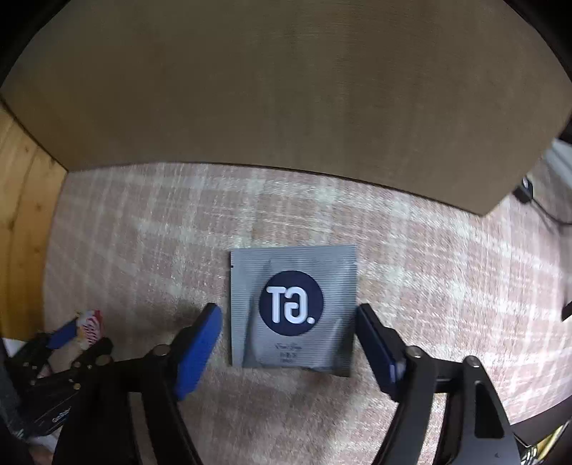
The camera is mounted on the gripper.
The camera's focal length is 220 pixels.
**Question:** Check the photo: how much farther is the dark round logo at (291,308) than the brown board at (278,89)?
(A) 0.8cm (B) 4.9cm (C) 1.5cm (D) 2.7cm
**Answer:** (B) 4.9cm

**Question:** Check the photo: how much farther is the spot at (183,279) than the spot at (421,340)?
(A) 3.7cm (B) 0.8cm (C) 1.7cm (D) 8.0cm
**Answer:** (A) 3.7cm

**Question:** What's the camera depth reading for the spot at (186,419)?
(A) 21.5cm (B) 12.7cm
**Answer:** (B) 12.7cm

**Question:** Range to the spot at (203,399)?
(A) 31.8cm (B) 20.3cm (C) 49.9cm (D) 12.9cm
**Answer:** (D) 12.9cm

